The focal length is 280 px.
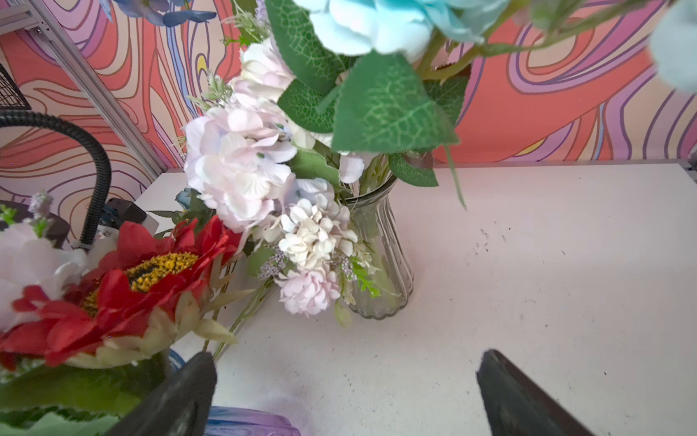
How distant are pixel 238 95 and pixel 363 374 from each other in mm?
318

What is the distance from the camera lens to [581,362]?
1.006 feet

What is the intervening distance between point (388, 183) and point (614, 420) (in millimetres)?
307

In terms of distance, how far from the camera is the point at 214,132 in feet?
0.46

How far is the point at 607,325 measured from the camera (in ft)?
1.06

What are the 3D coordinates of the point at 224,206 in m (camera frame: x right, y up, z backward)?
(-0.066, 0.006, -0.145)

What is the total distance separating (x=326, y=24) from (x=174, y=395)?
0.11 m

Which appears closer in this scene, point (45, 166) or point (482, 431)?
point (482, 431)

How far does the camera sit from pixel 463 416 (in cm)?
29.7

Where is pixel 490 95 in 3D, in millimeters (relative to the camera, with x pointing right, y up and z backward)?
(248, 202, -478)

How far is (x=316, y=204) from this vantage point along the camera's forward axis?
0.517ft

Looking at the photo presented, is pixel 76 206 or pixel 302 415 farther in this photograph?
pixel 76 206

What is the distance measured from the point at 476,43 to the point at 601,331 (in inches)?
15.05

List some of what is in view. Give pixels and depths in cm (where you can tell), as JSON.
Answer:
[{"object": "red sunflower", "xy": [139, 287], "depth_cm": 12.5}, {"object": "clear glass vase", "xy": [377, 252]}]

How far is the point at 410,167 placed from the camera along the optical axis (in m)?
0.19

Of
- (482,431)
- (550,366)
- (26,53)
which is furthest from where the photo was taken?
(26,53)

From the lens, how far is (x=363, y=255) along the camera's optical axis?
0.17 metres

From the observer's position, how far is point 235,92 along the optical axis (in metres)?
0.15
